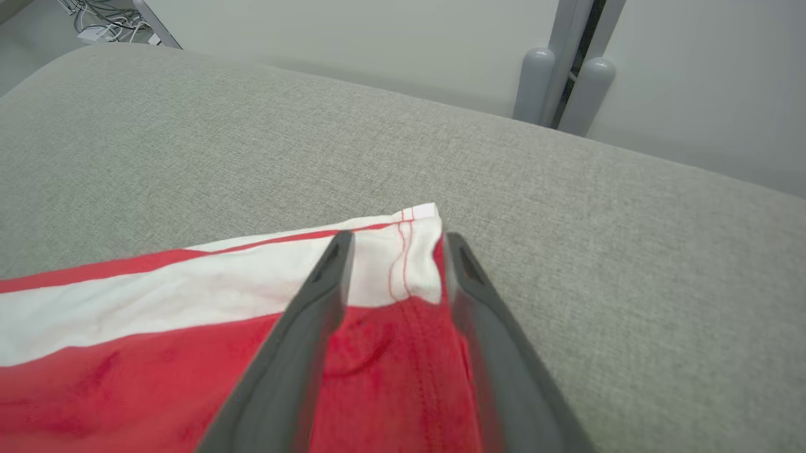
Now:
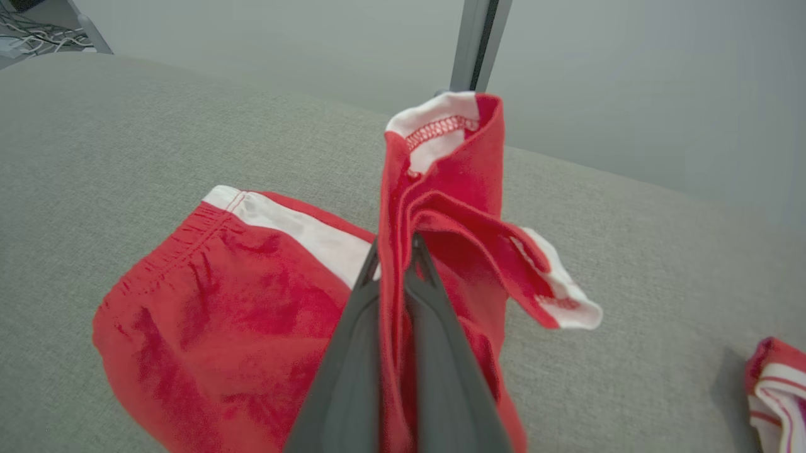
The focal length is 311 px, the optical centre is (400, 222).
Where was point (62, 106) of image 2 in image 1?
[54, 120]
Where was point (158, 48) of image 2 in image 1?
[209, 26]
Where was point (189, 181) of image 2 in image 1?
[143, 246]
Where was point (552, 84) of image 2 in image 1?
[721, 35]
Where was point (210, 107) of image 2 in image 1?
[200, 115]
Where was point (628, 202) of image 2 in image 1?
out of view
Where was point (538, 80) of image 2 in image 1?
[696, 28]
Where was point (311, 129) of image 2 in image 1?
[324, 147]
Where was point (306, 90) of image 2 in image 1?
[358, 62]
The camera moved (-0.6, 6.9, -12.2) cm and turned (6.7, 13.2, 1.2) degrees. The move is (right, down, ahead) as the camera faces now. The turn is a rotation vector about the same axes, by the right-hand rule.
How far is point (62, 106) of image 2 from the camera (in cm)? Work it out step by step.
In image 1: (54, 120)
Lens distortion: too large to triangulate
Estimated depth: about 32.2 cm
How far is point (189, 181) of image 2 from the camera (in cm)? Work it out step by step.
In image 1: (143, 246)
Lens distortion: small
With the camera's turn undone = (143, 246) rotated by (-6.7, -13.2, -1.2) degrees = (-16, 303)
Parallax in x = -16 - 189 = -205 px
Pixels from centre = -16 - 400 = -416 px
Depth = (focal length * move right - pixels from centre * move ahead) / parallax = (311 * (-0.6) - (-416) * (-12.2)) / (-205) = (-186.6 - 5075.2) / (-205) = -5261.8 / (-205) = 25.7 cm
